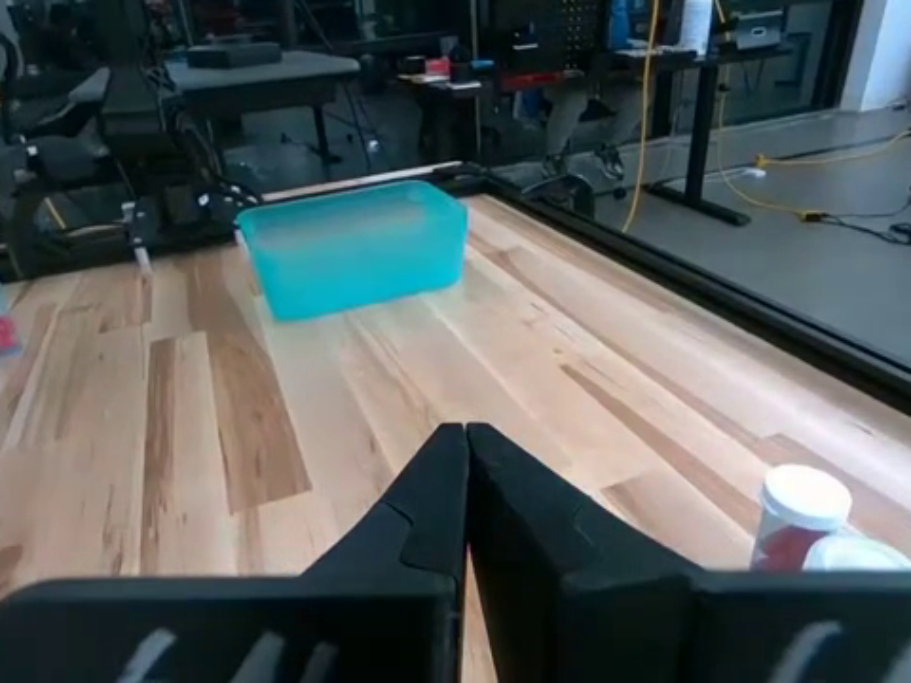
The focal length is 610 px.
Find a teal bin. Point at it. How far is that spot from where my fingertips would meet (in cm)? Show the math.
Where the fingertips would meet: at (472, 446), depth ≈ 10.9 cm
Teal bin: at (359, 247), depth ≈ 48.6 cm
Forward = object depth - fingertip depth = 48.6 - 10.9 = 37.7 cm
Right of the fingertips ≈ -5.3 cm
Down from the fingertips ≈ -9.3 cm
Straight-line distance = sqrt(forward^2 + right^2 + down^2) = sqrt(37.7^2 + (-5.3)^2 + (-9.3)^2) = 39.2 cm
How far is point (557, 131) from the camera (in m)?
3.23
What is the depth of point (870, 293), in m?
2.20
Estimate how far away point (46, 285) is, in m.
0.61
